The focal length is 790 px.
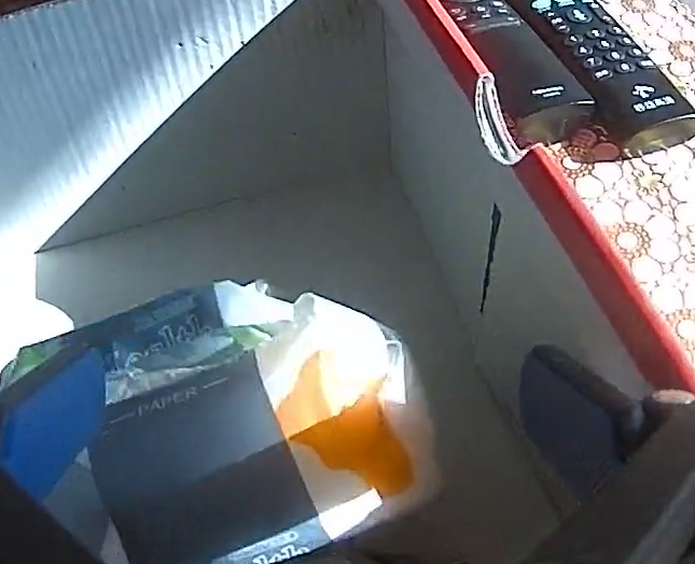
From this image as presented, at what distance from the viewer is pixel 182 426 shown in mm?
153

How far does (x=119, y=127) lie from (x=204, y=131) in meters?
0.032

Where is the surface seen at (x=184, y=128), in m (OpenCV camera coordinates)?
(-0.060, -0.056, 0.289)

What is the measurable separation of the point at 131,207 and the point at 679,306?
0.214 meters

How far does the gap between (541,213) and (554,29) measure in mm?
212

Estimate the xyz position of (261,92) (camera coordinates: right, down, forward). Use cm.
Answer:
(-3.1, -6.9, 28.6)

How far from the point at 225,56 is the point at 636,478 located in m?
0.230

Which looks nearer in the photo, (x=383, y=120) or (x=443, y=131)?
(x=443, y=131)

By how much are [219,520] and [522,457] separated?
0.429 ft

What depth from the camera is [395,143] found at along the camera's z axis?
311mm

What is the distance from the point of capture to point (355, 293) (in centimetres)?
29.4

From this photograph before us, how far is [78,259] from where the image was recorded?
31.1cm

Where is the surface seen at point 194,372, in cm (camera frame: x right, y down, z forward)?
(-3.0, 1.8, 15.8)

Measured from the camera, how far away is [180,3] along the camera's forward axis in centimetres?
25.2

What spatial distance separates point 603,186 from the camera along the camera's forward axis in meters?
0.318

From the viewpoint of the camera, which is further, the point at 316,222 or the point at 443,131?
the point at 316,222

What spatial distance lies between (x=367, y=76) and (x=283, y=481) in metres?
0.182

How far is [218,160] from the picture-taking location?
0.996 feet

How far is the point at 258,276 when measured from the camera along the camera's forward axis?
30.1 centimetres

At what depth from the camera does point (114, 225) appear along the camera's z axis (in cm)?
31.5
